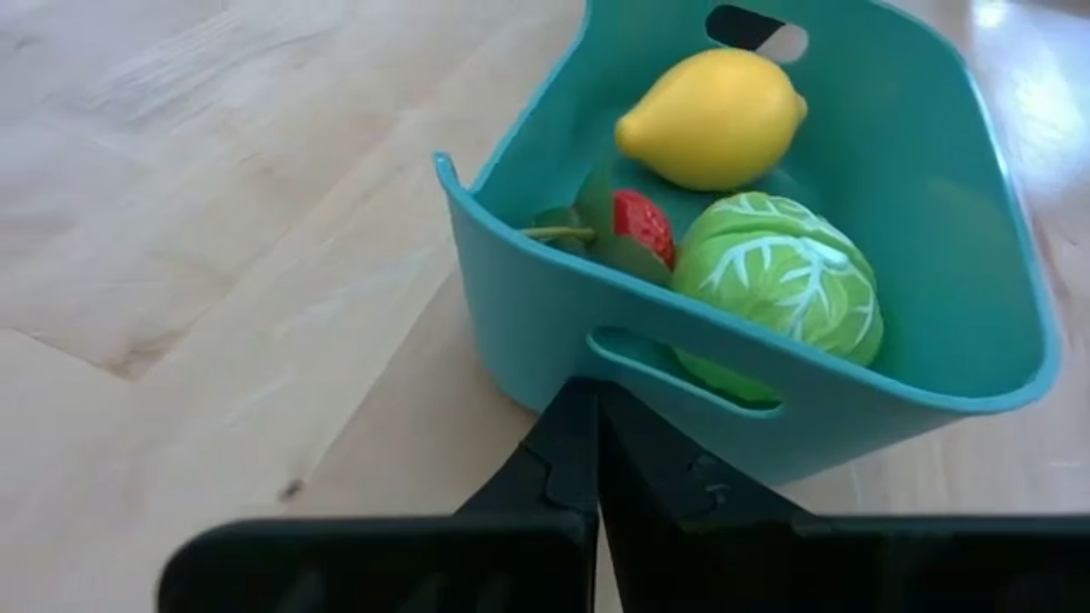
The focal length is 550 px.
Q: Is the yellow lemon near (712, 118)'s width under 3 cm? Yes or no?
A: No.
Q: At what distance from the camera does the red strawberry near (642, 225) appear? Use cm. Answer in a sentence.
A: That's 13.3 cm.
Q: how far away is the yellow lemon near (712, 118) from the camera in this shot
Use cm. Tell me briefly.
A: 16.3 cm from the camera.
